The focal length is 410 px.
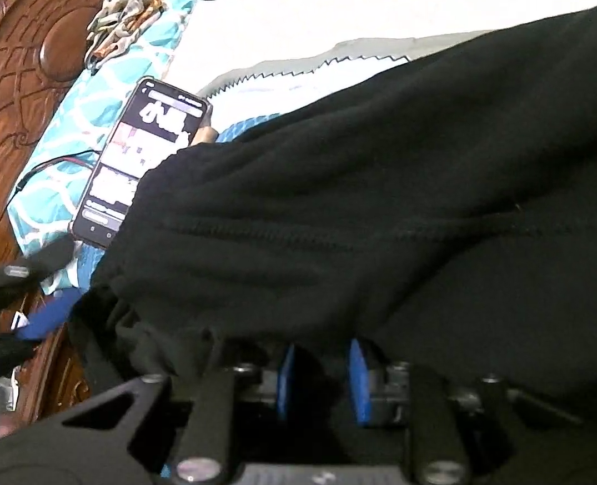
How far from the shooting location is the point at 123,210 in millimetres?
306

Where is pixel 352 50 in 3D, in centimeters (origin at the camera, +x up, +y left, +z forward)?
(11.5, -3.1, 22.7)

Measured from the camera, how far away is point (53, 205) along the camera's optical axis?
0.599 meters

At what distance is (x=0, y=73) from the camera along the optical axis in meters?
0.691

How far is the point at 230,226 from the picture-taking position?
15.3 centimetres

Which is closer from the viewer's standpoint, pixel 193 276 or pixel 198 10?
pixel 193 276

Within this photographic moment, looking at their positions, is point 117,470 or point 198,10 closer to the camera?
point 117,470

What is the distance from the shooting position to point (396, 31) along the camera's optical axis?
209 mm

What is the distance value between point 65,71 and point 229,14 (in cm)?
52.9

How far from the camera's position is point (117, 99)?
0.612 metres

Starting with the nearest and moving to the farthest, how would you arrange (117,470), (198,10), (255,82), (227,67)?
(117,470), (255,82), (227,67), (198,10)

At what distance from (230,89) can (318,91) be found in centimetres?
12.8

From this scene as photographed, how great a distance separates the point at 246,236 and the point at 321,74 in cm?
13.9

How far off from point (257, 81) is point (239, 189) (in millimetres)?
184

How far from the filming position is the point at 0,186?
2.403 ft

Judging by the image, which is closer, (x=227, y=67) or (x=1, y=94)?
(x=227, y=67)

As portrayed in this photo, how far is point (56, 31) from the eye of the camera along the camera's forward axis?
2.519ft

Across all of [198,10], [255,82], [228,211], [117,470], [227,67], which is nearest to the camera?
[117,470]

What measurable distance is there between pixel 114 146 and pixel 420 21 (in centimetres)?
24.7

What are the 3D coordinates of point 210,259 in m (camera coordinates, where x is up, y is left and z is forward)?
(-0.006, 0.033, 0.153)

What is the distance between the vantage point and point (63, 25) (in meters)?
0.777

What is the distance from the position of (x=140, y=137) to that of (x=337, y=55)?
0.575ft

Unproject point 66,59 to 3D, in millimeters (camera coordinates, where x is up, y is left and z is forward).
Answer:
(431, 551, 794)
